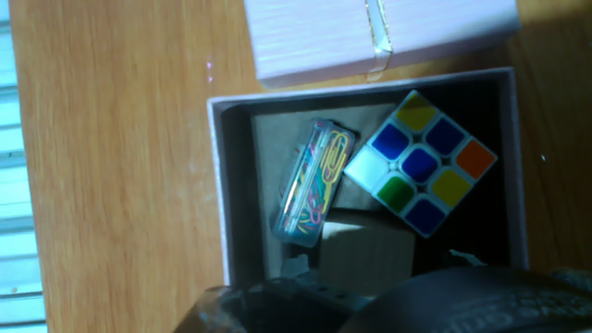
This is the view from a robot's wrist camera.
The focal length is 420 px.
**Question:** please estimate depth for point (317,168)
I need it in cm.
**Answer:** 22.6cm or so.

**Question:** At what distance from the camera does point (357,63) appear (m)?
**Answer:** The depth is 0.243m.

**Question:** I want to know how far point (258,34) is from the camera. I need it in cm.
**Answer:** I'd say 23.9cm.

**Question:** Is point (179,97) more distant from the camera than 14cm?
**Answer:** Yes

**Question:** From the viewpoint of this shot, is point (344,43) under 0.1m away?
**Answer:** No

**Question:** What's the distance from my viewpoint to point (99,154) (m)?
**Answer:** Approximately 0.281m.

